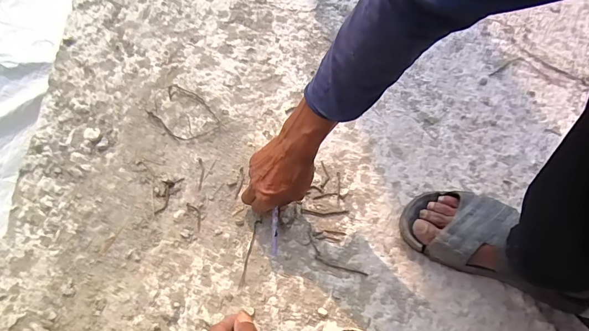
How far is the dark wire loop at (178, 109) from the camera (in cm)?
59.0
